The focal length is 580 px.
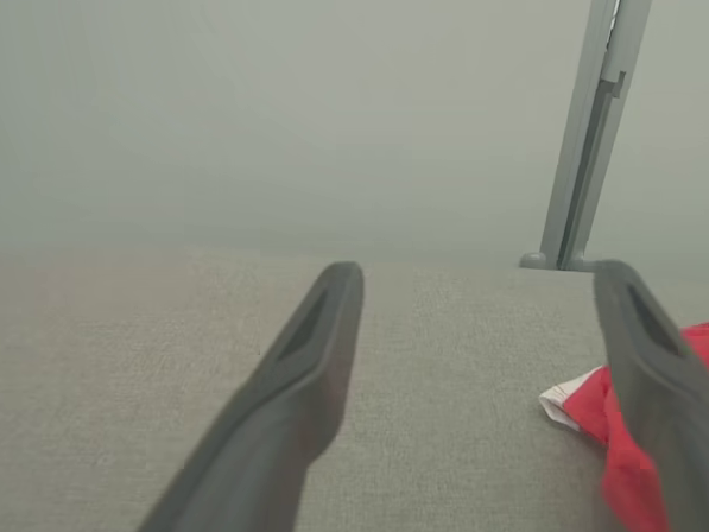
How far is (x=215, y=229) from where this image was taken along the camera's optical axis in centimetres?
82.9

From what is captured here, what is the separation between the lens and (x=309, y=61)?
0.710 m

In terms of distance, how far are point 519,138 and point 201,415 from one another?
553 millimetres

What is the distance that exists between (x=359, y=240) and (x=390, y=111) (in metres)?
0.184

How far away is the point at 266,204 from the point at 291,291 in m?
0.396

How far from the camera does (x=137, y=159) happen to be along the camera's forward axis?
0.793 metres

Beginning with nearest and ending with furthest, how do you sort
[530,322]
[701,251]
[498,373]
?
1. [498,373]
2. [530,322]
3. [701,251]

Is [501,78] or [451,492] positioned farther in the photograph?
[501,78]

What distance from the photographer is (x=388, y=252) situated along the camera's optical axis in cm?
81.5

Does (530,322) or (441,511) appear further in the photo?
(530,322)

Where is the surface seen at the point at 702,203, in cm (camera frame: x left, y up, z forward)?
(-48.4, 8.7, 74.0)

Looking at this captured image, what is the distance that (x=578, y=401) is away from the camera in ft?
0.917

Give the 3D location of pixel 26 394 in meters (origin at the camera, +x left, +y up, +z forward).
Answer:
(0.159, -0.063, 0.331)

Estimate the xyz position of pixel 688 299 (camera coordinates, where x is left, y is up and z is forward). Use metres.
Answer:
(-0.270, -0.029, 0.436)

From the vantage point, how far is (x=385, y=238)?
2.655 ft

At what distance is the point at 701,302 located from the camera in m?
0.432

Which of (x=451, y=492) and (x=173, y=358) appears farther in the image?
(x=173, y=358)

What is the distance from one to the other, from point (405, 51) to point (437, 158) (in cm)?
13.8

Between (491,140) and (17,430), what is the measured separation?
58.2 centimetres

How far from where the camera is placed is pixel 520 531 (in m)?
0.244

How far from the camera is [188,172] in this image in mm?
795

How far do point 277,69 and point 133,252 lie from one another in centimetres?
32.6

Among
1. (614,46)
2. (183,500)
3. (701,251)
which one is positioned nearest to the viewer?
(183,500)
